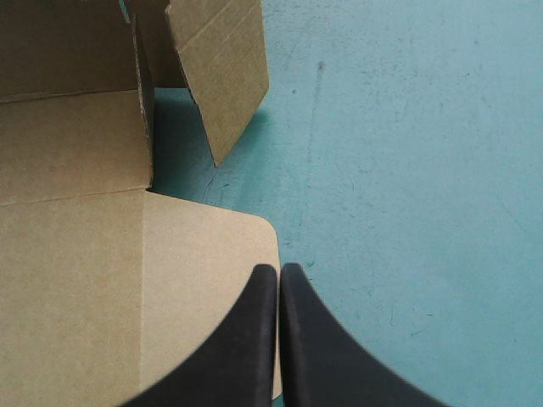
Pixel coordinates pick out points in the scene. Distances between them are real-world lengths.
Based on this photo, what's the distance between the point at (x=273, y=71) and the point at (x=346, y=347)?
Around 335 mm.
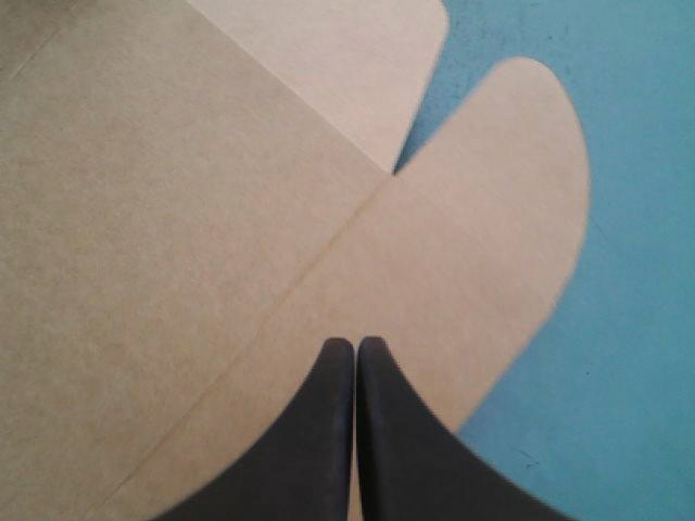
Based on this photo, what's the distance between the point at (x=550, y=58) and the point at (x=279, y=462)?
Around 364 mm.
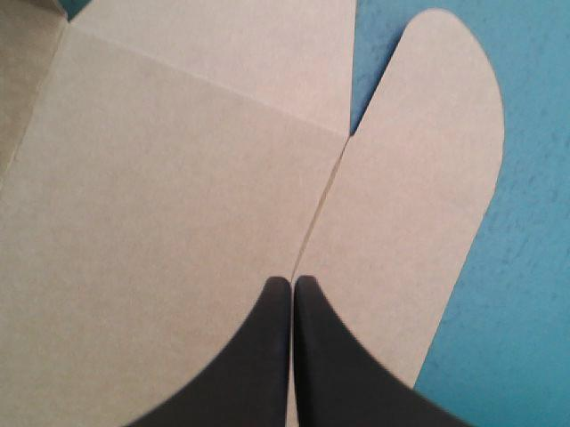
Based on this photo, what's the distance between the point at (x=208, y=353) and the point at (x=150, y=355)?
Around 36 mm.
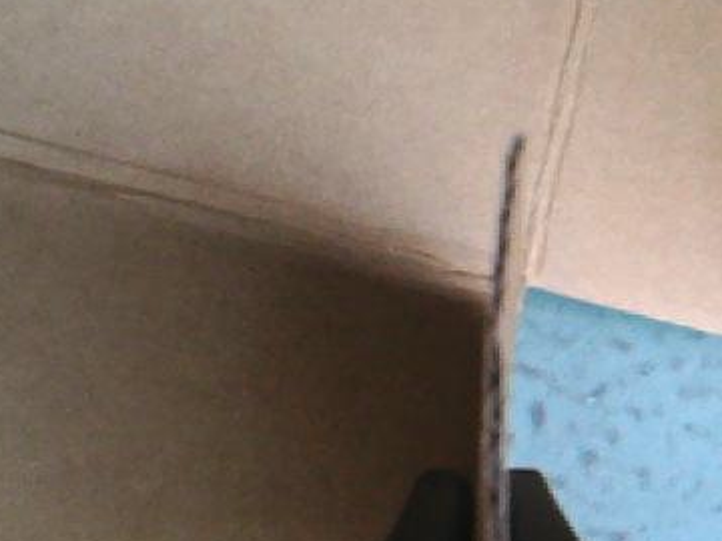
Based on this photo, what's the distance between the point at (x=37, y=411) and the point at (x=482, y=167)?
Around 87 mm.
